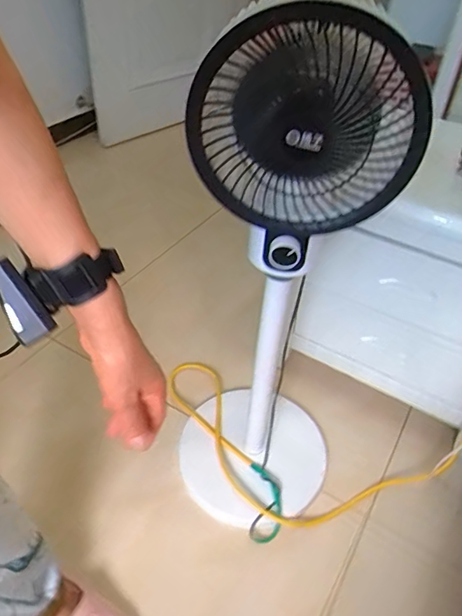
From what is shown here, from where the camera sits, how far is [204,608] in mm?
786

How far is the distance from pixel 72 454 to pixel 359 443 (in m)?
0.572

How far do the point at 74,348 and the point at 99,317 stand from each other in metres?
0.747

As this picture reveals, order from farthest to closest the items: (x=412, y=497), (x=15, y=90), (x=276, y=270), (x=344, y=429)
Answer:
(x=344, y=429) → (x=412, y=497) → (x=276, y=270) → (x=15, y=90)

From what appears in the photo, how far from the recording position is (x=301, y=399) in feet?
3.525

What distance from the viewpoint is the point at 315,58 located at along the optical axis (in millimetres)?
412

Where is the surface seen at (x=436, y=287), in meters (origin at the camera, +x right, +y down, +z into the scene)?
(0.327, -0.032, 0.783)

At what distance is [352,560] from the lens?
827 mm

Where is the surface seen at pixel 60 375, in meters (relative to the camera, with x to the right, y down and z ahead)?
(-0.368, 0.146, 1.066)

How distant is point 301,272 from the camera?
0.610 m

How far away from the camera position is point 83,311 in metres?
0.406

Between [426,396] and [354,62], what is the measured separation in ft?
2.237

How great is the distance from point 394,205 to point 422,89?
1.041 ft

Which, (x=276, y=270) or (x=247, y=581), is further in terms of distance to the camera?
(x=247, y=581)

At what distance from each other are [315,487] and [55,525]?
461 millimetres

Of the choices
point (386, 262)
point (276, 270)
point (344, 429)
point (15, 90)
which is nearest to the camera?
point (15, 90)

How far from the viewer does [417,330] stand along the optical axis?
2.781 ft

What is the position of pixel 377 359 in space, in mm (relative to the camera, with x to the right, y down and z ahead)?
(277, 97, 931)

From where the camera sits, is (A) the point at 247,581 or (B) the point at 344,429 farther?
(B) the point at 344,429

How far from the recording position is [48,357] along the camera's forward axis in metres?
1.090

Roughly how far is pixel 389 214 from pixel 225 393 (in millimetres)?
489

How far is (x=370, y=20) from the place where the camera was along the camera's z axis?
377 mm
